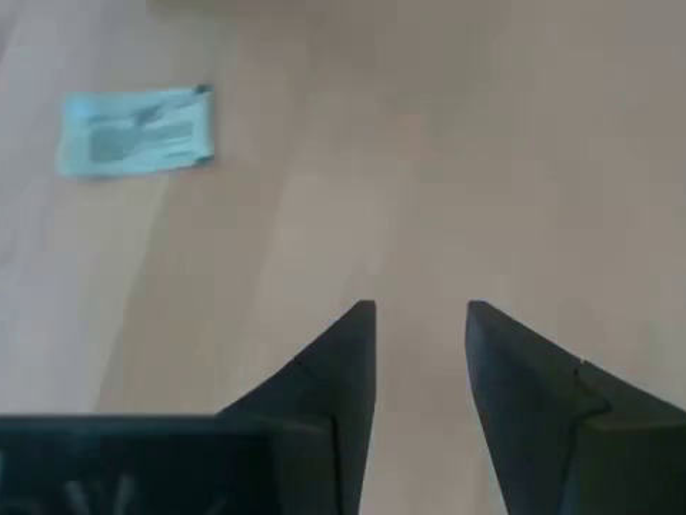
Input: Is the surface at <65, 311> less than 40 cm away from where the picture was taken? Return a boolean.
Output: True
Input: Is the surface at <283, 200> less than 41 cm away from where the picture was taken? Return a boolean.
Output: True
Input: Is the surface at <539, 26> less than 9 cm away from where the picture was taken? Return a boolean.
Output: False
